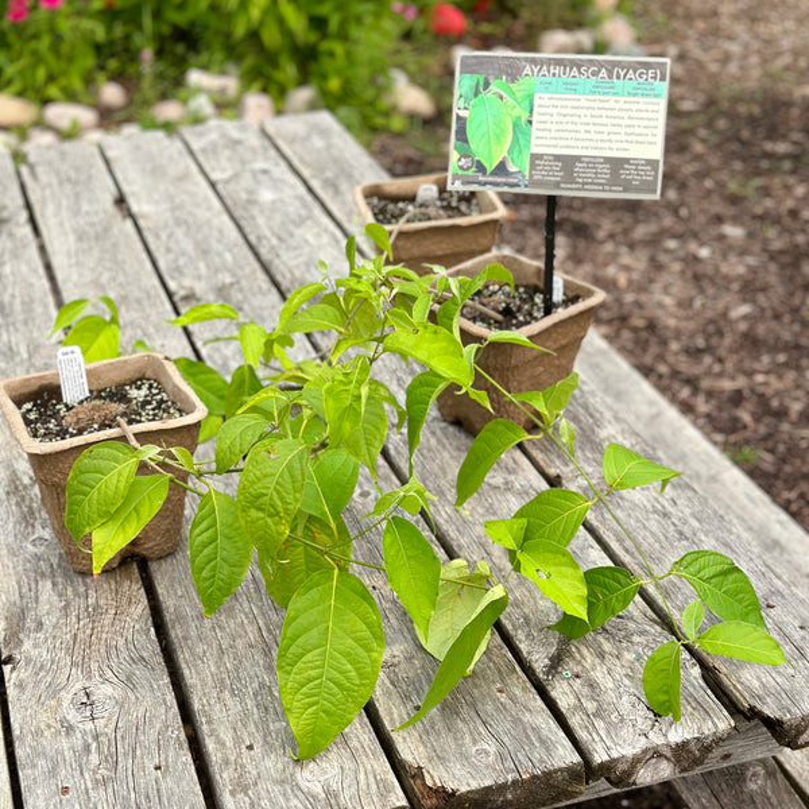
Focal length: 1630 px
Edge to edge, the white plant label tag at pixel (72, 374) spans eighteen millimetres.
The biodegradable peat pot at pixel (519, 356) sits one thousand one hundred fifty-four millimetres from the camera.
Width-wise, the biodegradable peat pot at pixel (519, 356) comes in at one hundred thirteen millimetres.
The distance from the biodegradable peat pot at pixel (519, 356) to the black metal sign stake at pixel (549, 255) is eighty-one millimetres.
The straight-line distance between the ayahuasca plant at pixel (321, 473) and the white plant label tag at pixel (72, 374) is two hundred eighteen millimetres.
